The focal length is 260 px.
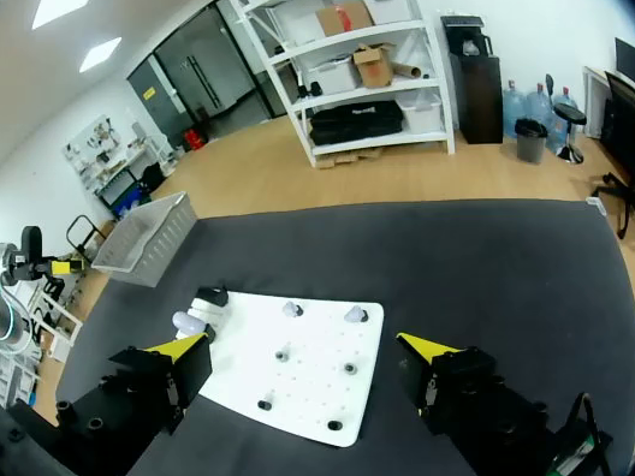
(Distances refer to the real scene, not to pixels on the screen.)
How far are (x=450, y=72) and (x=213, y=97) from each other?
3.611 m

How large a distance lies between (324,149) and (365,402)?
79.14 inches

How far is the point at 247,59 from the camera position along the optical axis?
3.011 m

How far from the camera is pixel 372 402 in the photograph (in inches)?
8.08

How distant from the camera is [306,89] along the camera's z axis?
5.736 ft

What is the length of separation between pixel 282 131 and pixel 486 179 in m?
2.518

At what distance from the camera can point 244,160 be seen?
2.823m

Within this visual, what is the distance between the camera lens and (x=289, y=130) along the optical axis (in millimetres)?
3014

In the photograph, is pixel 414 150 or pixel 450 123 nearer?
pixel 450 123

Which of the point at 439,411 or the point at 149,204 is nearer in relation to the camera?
the point at 439,411

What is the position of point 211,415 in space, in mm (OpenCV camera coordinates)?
(-131, 219, 238)

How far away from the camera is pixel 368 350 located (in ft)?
0.789

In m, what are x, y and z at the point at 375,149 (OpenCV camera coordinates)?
(0.463, -0.704, 1.906)

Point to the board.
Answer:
[302, 396]

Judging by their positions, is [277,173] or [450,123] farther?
[277,173]

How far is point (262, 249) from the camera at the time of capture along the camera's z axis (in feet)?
1.382

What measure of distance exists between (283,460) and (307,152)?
2093 mm

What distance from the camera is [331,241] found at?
37.9 centimetres
